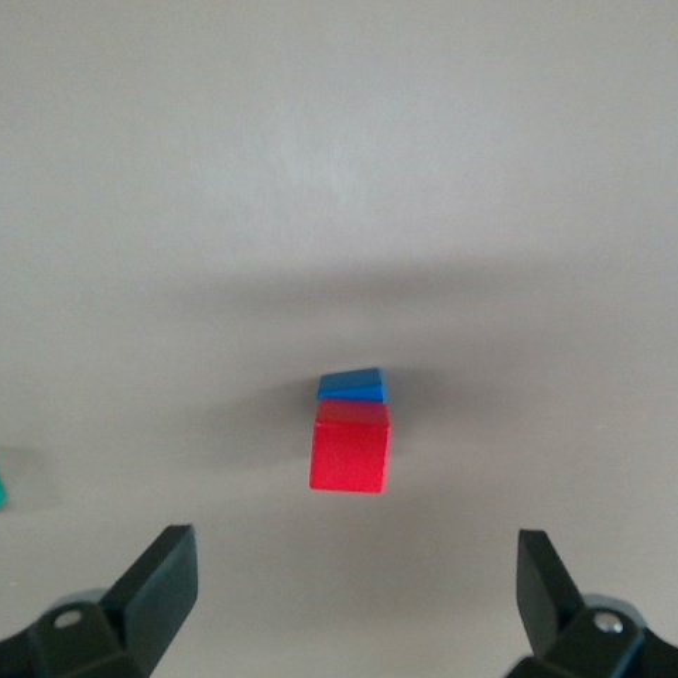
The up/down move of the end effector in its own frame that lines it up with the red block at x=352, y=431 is 0.020 m down.
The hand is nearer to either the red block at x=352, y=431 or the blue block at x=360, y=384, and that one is the red block.
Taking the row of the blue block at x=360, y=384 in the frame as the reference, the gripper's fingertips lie below it.
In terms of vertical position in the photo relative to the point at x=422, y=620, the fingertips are further up.
